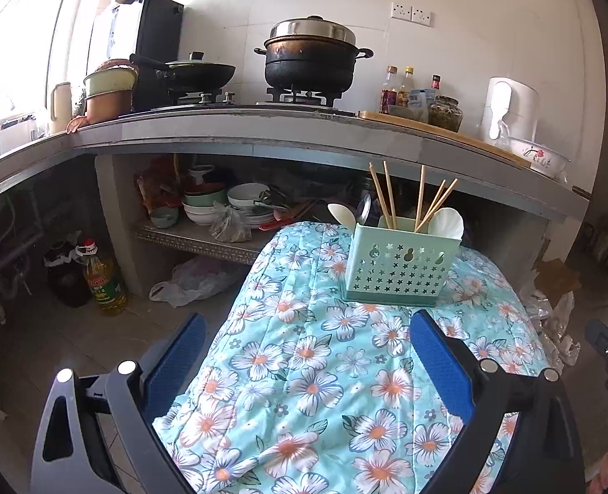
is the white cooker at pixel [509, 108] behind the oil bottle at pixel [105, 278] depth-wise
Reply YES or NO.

NO

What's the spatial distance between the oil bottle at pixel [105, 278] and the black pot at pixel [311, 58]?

~42.3 in

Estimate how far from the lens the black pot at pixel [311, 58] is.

The depth is 21.3 in.

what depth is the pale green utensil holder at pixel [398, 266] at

Looks like 15.6 in.

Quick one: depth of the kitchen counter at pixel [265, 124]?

Roughly 19.7 in.

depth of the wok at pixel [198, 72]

It's about 24.8 in away.

